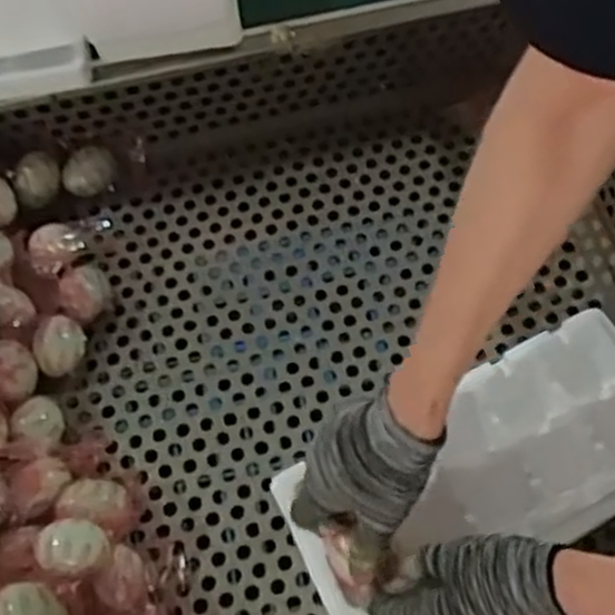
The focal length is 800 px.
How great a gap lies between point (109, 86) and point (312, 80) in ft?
0.69

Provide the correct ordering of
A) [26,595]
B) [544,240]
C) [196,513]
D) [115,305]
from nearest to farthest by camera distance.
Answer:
[544,240]
[26,595]
[196,513]
[115,305]

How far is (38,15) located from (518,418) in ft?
1.72

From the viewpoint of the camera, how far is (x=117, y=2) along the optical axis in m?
0.71

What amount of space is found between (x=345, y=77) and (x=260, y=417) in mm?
379

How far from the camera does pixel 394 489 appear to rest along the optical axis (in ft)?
1.66

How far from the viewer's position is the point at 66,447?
704mm

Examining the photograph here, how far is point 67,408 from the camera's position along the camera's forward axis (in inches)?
30.04

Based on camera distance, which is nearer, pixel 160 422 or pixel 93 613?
pixel 93 613

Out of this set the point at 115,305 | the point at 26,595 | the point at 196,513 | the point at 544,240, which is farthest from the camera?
the point at 115,305

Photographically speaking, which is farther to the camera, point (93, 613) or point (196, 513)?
point (196, 513)

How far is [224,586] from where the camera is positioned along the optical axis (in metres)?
0.69

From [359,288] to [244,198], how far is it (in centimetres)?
16.4

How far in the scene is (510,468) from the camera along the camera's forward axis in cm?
61.3

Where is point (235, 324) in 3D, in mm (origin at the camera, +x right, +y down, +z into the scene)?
(-70, 17, 804)

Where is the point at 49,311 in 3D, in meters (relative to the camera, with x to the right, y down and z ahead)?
(-0.242, 0.004, 0.781)

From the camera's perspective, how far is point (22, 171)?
0.82 metres

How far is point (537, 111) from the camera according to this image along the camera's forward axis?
40.9 centimetres

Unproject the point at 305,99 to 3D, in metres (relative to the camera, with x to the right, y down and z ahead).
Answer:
(0.000, -0.228, 0.887)

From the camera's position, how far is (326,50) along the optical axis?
81.9cm

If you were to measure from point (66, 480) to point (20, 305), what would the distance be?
172mm

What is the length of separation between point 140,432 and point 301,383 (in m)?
0.15

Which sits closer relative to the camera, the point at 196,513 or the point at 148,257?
the point at 196,513
